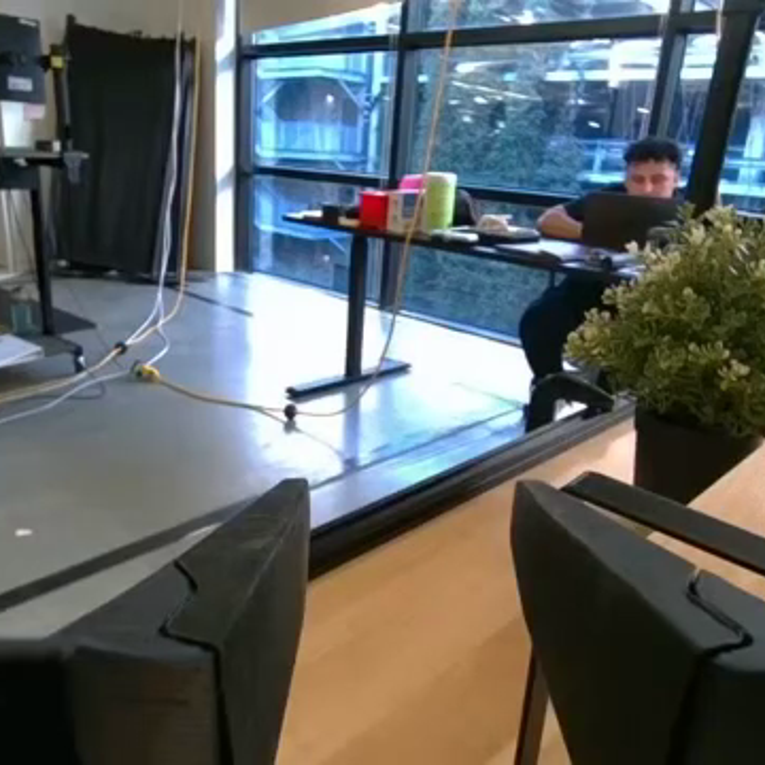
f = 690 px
Measured at the fingertips, my distance to the potted plant is 16in.
